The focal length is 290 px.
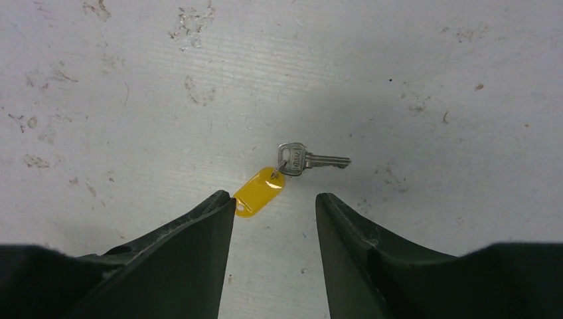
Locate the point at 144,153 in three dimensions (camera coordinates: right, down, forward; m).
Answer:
(-0.105, -0.005, 0.224)

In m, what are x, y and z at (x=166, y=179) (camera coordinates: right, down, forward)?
(-0.089, 0.016, 0.227)

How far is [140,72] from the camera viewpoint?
212 mm

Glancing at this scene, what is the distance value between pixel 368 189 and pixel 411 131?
52mm

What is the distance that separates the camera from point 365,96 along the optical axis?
202 millimetres

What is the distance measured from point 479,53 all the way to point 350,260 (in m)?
0.185

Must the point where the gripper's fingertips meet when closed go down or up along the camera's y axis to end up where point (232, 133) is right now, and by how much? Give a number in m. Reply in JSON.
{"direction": "up", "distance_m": 0.037}

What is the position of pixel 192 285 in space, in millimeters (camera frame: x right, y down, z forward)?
(-25, 36, 82)

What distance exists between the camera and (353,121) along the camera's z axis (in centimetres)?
20.6

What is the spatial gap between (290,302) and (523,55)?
24.8 cm

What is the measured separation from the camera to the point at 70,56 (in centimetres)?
21.4

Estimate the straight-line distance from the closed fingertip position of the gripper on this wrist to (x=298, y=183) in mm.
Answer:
72

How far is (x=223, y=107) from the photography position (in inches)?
8.35

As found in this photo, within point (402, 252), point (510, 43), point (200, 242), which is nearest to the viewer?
point (402, 252)

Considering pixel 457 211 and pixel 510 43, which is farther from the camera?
pixel 457 211

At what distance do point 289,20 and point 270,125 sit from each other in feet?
0.240

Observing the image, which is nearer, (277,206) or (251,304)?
(277,206)

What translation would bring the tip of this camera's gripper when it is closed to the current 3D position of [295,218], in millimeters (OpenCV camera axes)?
(16, 28, 76)

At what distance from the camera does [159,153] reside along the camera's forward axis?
22.3 centimetres

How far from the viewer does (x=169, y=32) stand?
0.204 m

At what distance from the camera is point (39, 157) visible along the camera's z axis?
23.3 cm

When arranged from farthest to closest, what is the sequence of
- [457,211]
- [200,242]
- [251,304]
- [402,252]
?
1. [251,304]
2. [457,211]
3. [200,242]
4. [402,252]

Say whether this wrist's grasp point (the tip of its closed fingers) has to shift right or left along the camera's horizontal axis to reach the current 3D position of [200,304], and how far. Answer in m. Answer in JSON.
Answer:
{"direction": "left", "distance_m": 0.022}

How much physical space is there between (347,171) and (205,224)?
0.461 feet

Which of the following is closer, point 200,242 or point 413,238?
point 200,242

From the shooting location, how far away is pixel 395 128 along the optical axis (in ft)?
0.673

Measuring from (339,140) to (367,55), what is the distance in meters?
0.061
